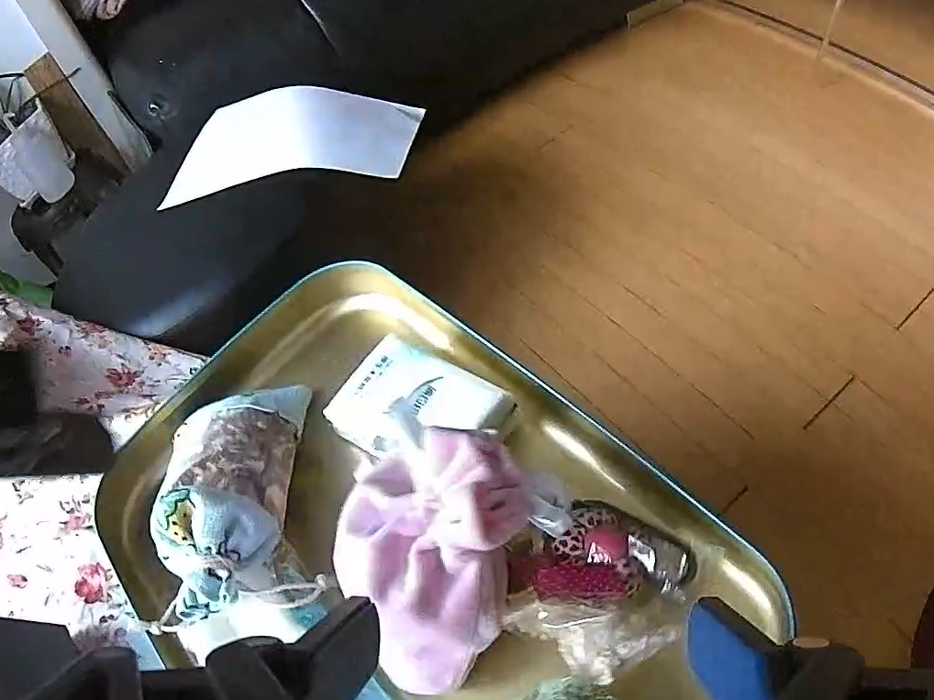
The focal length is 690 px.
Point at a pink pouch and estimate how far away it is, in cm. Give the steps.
Location: (426, 523)
Edge pixels: (337, 532), (505, 578)
Span in pixels = sqrt((505 - 337)^2 + (578 - 532)^2) = 174 px
Actual span: about 5.8 cm
Distance = focal length * actual span / span in pixels = 690 * 5.8 / 174 = 23.0 cm
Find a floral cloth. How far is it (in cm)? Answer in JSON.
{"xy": [33, 560], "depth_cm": 29.3}
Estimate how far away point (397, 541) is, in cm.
20.9
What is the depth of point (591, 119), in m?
0.940
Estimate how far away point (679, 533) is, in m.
0.249
